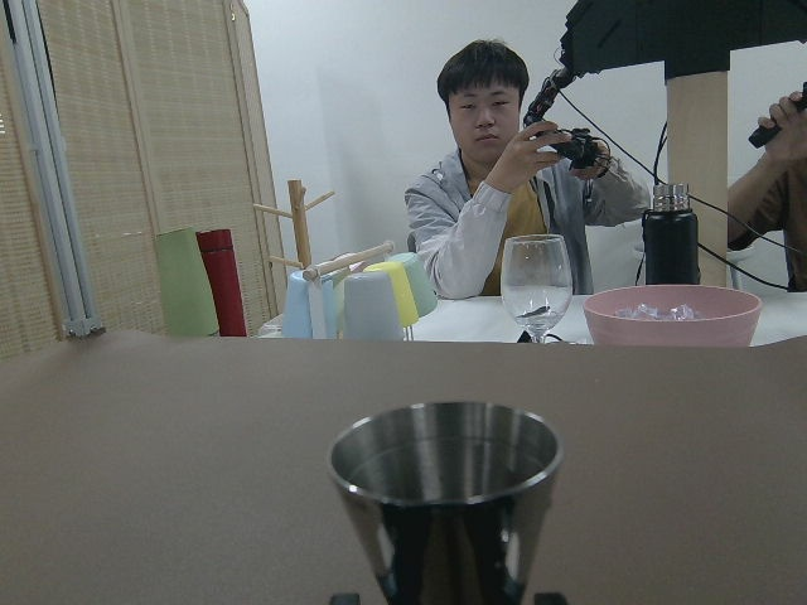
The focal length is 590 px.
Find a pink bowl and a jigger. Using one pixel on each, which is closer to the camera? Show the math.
Pink bowl: at (701, 330), depth ≈ 61.0 cm
Jigger: at (444, 484), depth ≈ 14.0 cm
Depths: 14.0 < 61.0
Closer: jigger
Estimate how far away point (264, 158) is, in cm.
208.0
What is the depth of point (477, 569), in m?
0.107
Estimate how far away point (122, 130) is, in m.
1.480
